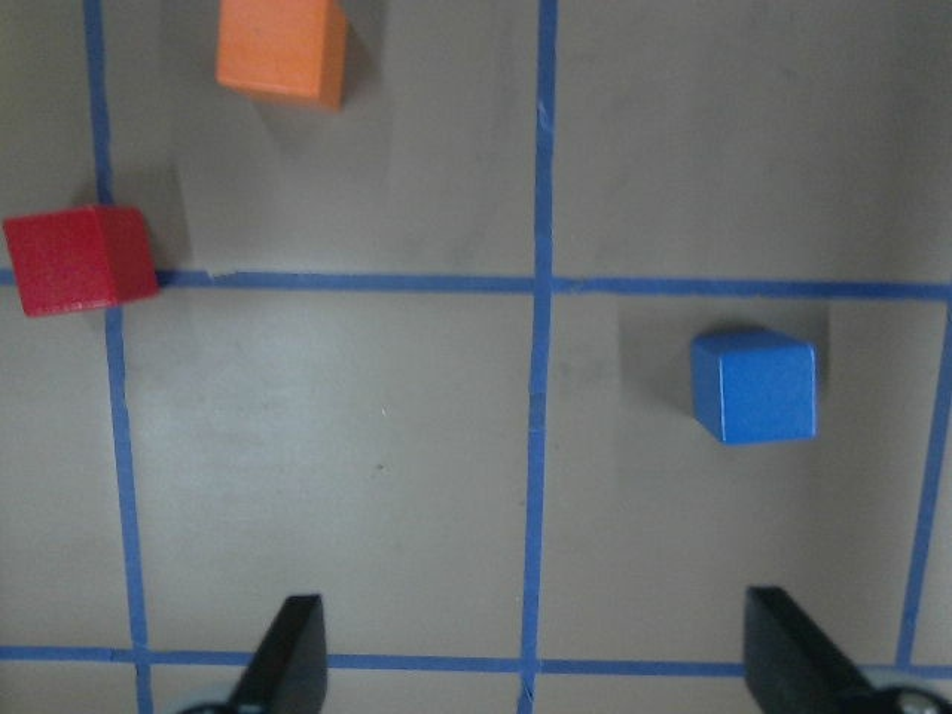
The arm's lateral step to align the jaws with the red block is 210mm to the left.
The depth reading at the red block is 343mm.
